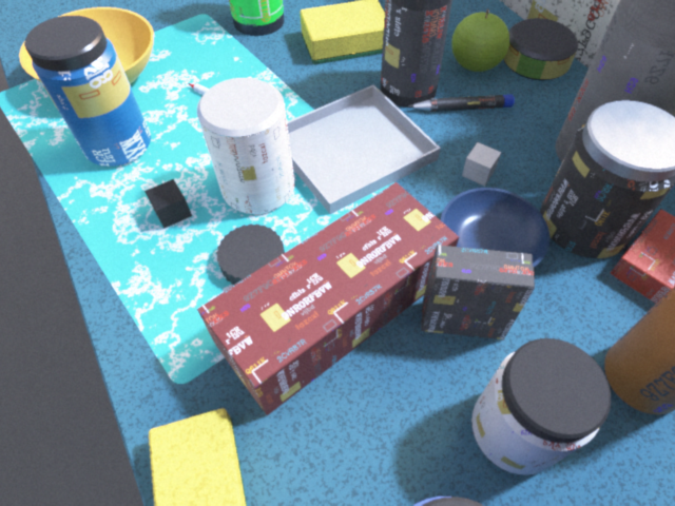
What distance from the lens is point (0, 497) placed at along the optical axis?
93.4cm

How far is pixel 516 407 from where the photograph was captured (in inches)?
11.88

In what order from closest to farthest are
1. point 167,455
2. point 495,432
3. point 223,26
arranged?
point 495,432 < point 167,455 < point 223,26

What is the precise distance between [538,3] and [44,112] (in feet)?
2.130

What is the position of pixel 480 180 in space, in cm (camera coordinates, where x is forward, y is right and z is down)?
(52.5, 14.8, -7.5)

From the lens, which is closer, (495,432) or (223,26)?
(495,432)

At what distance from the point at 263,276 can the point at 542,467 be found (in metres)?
0.241

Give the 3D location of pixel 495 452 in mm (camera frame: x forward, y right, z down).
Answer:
(356, 111, 141)

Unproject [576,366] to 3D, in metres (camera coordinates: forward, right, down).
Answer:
(0.313, 0.149, 0.071)

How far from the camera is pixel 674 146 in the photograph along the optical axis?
0.387m

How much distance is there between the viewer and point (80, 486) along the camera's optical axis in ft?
3.083

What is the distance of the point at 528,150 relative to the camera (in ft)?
1.820

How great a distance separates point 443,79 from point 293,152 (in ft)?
0.714

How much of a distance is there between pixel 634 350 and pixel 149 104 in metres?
0.553

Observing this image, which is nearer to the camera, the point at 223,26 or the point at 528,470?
the point at 528,470

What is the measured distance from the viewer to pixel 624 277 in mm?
454

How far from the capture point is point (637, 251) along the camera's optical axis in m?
0.445

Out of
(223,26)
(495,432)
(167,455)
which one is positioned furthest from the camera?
(223,26)

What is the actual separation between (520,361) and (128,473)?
0.871 m

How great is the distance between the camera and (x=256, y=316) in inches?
14.76

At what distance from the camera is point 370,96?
0.601 m

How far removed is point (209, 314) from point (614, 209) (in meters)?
0.332

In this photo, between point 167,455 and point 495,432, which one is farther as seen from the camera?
point 167,455
